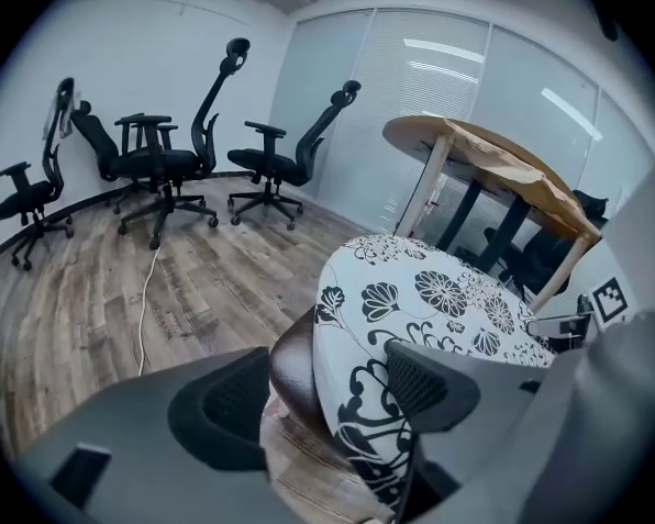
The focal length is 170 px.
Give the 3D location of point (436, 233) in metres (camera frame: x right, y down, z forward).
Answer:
(0.883, -0.230, 1.192)

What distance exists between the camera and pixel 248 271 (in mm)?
722

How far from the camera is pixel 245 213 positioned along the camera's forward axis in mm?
1148

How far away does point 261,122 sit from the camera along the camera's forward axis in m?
1.641

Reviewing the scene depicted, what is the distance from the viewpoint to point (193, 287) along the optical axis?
0.563 metres

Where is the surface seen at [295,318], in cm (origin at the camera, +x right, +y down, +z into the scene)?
(-12.3, 21.5, 60.8)

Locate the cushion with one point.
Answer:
[433,301]

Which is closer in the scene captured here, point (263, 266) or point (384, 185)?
point (263, 266)

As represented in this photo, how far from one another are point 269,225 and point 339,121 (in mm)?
1218

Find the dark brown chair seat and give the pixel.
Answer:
(287, 377)

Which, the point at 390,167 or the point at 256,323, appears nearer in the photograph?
the point at 256,323

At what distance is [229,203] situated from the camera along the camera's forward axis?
118.3 centimetres

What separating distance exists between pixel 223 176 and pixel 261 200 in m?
1.243

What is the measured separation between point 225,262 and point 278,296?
0.323 m

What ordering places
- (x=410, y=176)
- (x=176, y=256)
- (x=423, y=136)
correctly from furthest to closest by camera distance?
(x=410, y=176) > (x=176, y=256) > (x=423, y=136)

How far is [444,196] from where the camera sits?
3.514 ft

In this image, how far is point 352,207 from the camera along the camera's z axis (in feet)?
5.142

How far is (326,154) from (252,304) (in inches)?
61.90

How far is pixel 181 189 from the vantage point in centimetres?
121.0
